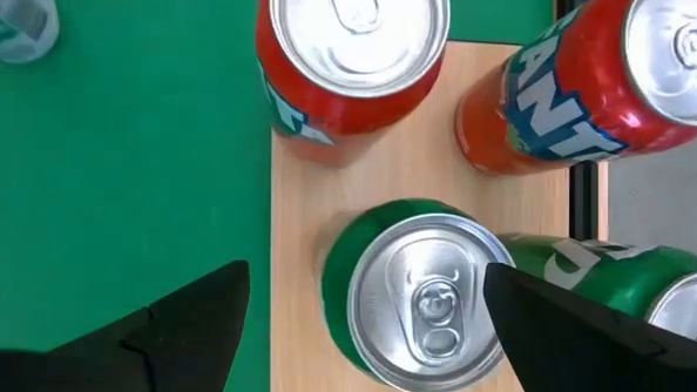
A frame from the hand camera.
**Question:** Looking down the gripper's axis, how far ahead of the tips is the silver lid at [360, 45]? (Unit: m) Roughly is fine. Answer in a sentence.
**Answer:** Projected onto the approach axis, the distance from the fingertips to the silver lid at [360, 45] comes to 0.03 m.

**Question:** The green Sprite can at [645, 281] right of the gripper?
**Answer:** Yes

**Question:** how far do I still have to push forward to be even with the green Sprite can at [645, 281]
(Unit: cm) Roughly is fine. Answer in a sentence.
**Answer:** The forward distance from the fingertips along the gripper's axis to the green Sprite can at [645, 281] is 2 cm.

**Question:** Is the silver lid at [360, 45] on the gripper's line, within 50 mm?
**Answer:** No

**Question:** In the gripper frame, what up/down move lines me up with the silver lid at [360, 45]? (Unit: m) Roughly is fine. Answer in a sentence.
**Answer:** The up/down move of the end effector in its own frame that lines it up with the silver lid at [360, 45] is 0.06 m up.

